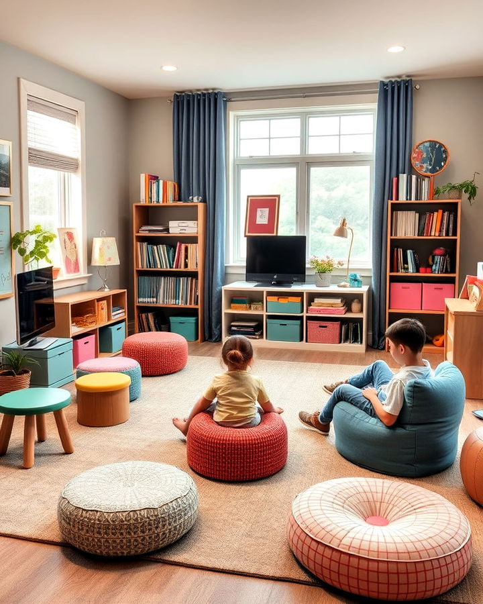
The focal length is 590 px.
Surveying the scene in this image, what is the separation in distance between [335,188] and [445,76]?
150 cm

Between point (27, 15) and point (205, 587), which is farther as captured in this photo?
point (27, 15)

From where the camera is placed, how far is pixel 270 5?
3914 mm

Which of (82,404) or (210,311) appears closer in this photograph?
(82,404)

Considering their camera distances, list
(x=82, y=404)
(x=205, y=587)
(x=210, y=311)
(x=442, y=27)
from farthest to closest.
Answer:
1. (x=210, y=311)
2. (x=442, y=27)
3. (x=82, y=404)
4. (x=205, y=587)

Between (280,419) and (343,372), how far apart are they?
2085mm

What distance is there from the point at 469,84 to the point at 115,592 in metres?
5.52

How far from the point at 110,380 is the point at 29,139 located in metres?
2.49

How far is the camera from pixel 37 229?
4.59 metres

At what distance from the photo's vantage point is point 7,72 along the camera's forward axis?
4664 mm

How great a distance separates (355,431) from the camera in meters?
2.99

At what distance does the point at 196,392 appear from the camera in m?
4.38

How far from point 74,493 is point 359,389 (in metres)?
1.60

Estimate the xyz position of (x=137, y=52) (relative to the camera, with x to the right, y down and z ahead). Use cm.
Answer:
(-88, -211, 496)

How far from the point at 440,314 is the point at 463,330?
5.51 feet

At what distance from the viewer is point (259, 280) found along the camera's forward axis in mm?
6301

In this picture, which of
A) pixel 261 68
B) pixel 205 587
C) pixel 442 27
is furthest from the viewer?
pixel 261 68

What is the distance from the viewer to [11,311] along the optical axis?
188 inches

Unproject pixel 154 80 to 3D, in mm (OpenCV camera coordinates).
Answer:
(-871, -2222, 5875)

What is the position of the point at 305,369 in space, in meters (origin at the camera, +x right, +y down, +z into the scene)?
(0.56, 0.59, 5.11)

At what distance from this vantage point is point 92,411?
3639 mm

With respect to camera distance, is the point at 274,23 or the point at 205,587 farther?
the point at 274,23

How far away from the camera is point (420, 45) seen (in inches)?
188
